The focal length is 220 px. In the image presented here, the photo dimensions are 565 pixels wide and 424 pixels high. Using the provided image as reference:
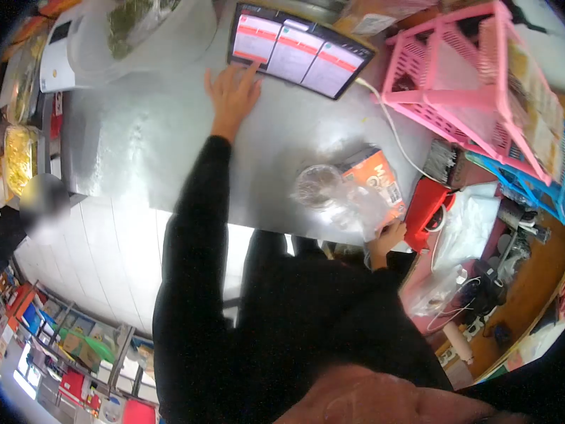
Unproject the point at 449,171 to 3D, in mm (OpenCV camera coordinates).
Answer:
(497, -127, 501)

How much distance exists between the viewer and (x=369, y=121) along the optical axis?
1.451 feet

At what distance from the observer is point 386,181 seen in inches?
17.32

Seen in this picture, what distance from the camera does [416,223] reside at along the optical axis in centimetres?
52.4

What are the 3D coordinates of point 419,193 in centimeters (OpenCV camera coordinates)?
(38.1, -5.6, 51.7)

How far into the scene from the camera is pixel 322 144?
0.466 m

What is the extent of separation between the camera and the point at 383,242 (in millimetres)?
535

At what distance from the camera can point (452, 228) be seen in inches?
19.92

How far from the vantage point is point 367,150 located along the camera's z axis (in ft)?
1.561

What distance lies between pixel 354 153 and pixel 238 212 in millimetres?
309

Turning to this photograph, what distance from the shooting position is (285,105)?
0.426m

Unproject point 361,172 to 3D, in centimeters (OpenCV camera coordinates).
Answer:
(16.4, -8.4, 42.9)

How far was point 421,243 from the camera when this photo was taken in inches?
20.41
